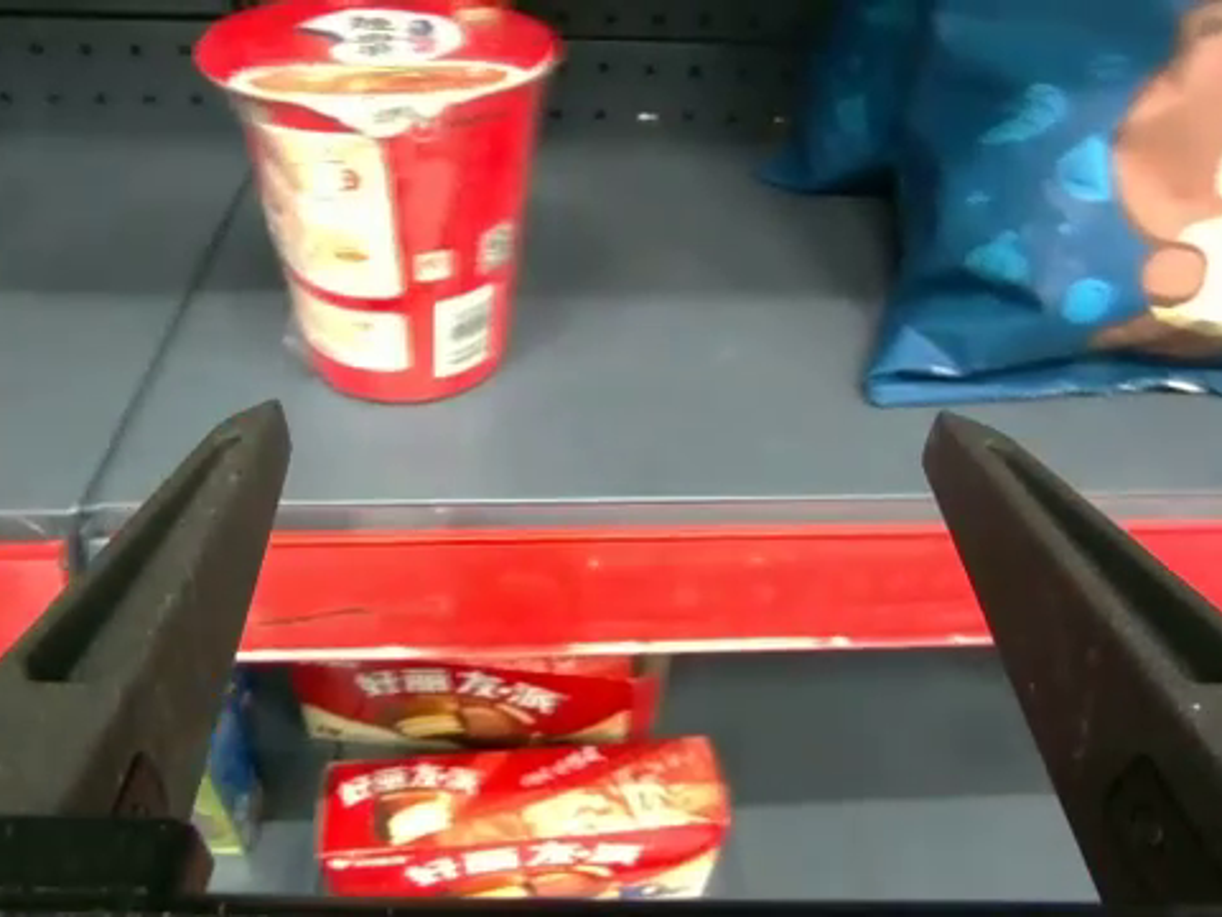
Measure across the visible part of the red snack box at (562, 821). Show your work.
True span ≈ 23.3 cm
Edge pixels: (318, 831), (730, 815)
Span in pixels = √((730 − 318)² + (831 − 815)²) = 412 px
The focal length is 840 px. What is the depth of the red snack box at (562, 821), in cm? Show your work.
Depth = focal length × true span / span in pixels = 840 × 23.3 / 412 = 47.5 cm
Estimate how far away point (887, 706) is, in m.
0.64
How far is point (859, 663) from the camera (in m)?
0.67
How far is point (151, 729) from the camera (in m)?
0.08
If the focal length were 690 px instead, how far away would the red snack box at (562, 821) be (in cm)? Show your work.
Depth = focal length × true span / span in pixels = 690 × 23.3 / 412 = 39.0 cm
